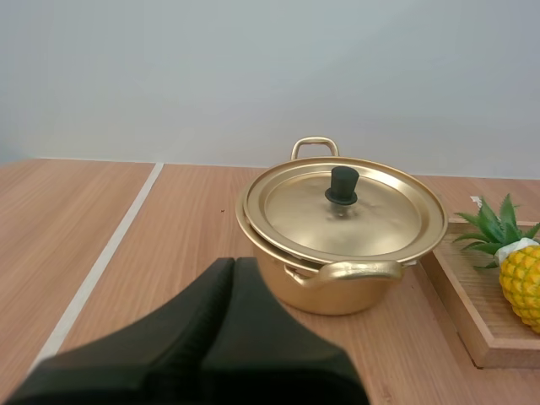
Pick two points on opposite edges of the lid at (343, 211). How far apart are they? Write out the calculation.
True size ≈ 16.4 cm
Opposite edges: (262, 175), (430, 250)
Apparent size = √((430 − 262)² + (250 − 175)²) = 184 px
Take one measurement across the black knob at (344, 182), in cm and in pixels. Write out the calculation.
True size ≈ 3.1 cm
Opposite edges: (339, 203), (349, 167)
Apparent size = √((349 − 339)² + (203 − 167)²) = 37 px
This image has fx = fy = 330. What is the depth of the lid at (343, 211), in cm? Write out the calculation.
Depth = focal length × true size / apparent size = 330 × 16.4 / 184 = 29.4 cm
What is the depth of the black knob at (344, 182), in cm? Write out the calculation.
Depth = focal length × true size / apparent size = 330 × 3.1 / 37 = 27.6 cm
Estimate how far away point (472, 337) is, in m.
0.25
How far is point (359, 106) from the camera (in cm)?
44.7
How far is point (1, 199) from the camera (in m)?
0.39
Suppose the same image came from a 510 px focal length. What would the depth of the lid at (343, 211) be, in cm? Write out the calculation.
Depth = focal length × true size / apparent size = 510 × 16.4 / 184 = 45.5 cm
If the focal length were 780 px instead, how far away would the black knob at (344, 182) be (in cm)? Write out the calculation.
Depth = focal length × true size / apparent size = 780 × 3.1 / 37 = 65.4 cm
